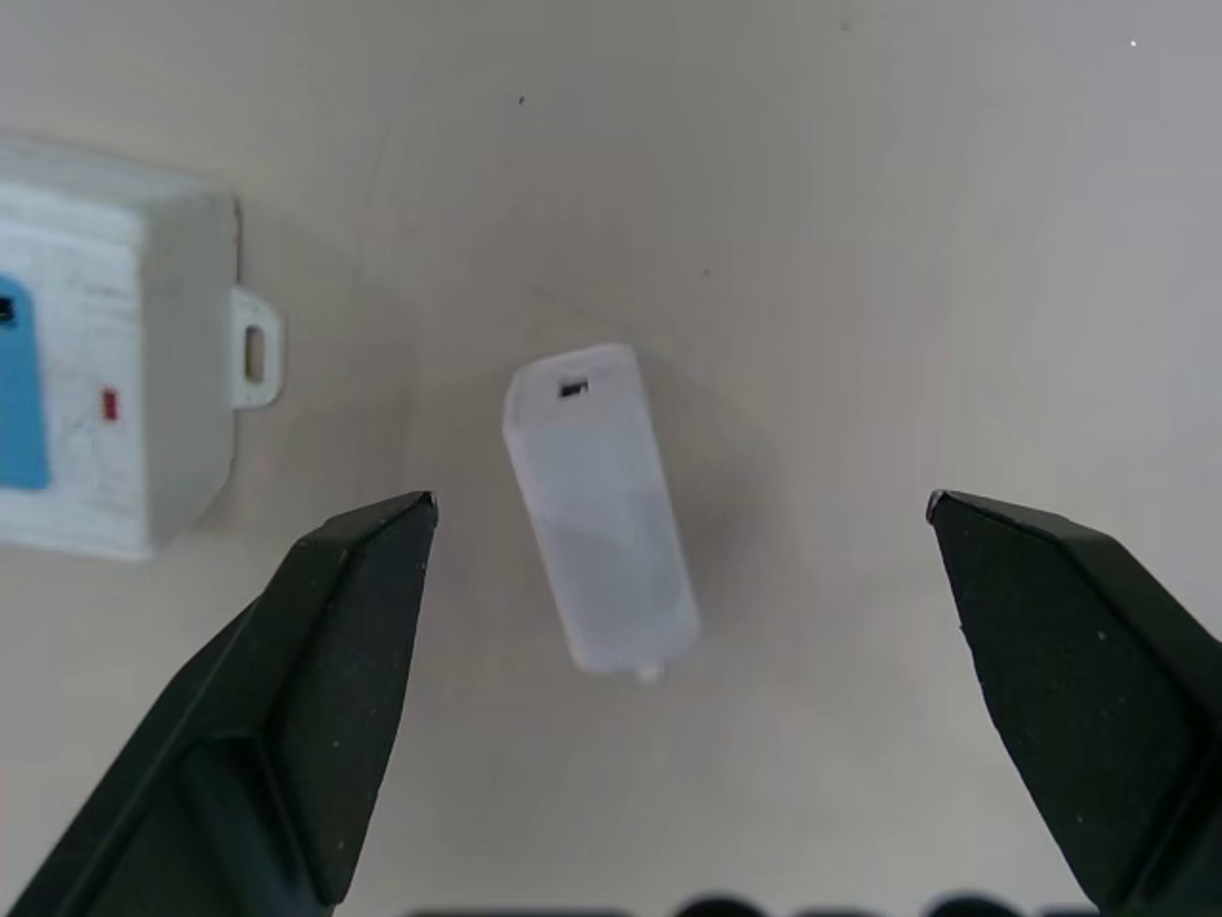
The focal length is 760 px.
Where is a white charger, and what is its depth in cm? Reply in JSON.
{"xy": [598, 509], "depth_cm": 11.7}
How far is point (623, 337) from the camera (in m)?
0.134
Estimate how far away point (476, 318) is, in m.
0.130
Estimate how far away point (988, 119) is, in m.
0.124
